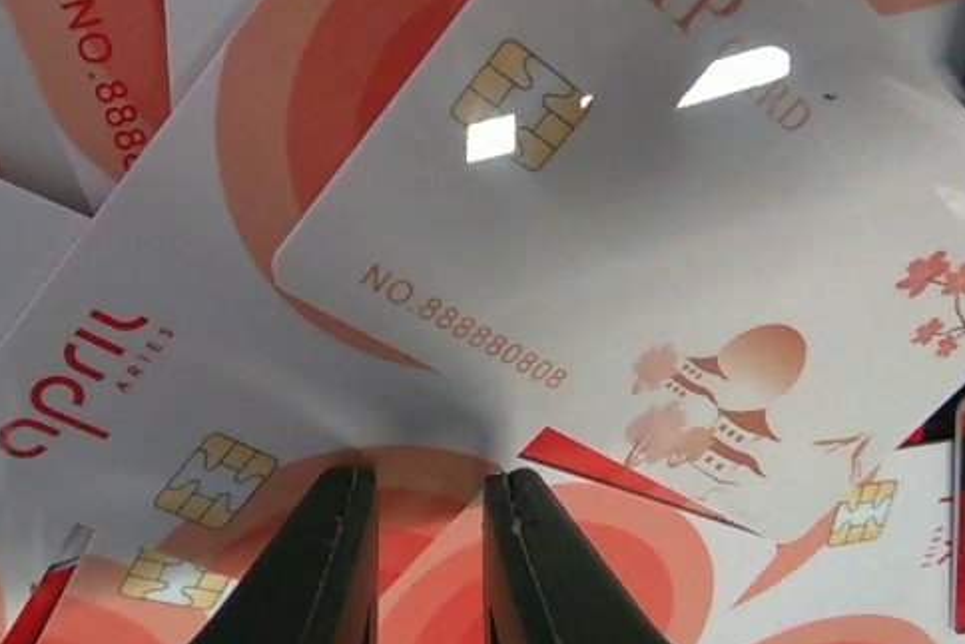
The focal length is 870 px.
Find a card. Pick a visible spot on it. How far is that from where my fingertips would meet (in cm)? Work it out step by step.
Where the fingertips would meet: at (435, 513), depth ≈ 9.5 cm
Card: at (658, 122), depth ≈ 8.4 cm
Forward = object depth - fingertip depth = 8.4 - 9.5 = -1.1 cm
Right of the fingertips ≈ 2.2 cm
Down from the fingertips ≈ -4.2 cm
Distance = √(forward² + right² + down²) = √((-1.1)² + 2.2² + (-4.2)²) = 4.9 cm
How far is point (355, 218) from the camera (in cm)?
8.1
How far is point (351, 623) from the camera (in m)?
0.081
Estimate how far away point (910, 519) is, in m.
0.124
